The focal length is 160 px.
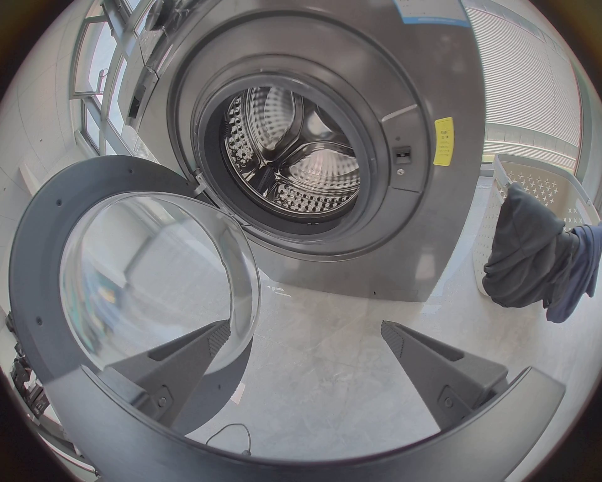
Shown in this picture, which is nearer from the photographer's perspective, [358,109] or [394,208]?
[358,109]

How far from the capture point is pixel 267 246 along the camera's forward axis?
406 millimetres

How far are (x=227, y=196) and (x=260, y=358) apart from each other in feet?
1.86

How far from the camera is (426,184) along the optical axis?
6.48 inches

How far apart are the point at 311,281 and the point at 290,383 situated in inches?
14.02

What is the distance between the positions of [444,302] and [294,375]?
53.1 centimetres

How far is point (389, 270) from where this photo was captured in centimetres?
33.3

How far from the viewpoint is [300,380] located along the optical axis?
1.375 ft

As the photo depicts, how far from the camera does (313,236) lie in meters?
0.34

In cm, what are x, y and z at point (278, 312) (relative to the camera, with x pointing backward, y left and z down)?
(-62.0, 9.1, 29.1)

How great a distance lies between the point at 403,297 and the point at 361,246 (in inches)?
10.68

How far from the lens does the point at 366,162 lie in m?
0.18

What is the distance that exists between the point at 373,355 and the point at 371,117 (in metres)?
0.55

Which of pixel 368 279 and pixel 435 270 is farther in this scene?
pixel 368 279

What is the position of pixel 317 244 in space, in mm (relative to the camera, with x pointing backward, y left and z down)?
(-348, -36, 10)

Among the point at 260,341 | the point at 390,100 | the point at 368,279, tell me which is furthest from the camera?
the point at 260,341

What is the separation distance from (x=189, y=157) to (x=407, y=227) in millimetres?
417

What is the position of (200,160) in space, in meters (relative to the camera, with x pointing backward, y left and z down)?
(-0.258, 0.189, -0.151)

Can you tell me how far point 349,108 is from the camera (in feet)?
0.45

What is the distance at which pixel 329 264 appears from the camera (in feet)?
1.31

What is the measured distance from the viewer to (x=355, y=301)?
0.53 m

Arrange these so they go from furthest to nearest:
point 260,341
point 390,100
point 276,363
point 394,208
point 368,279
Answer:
point 260,341
point 276,363
point 368,279
point 394,208
point 390,100

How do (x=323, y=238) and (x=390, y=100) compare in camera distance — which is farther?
(x=323, y=238)
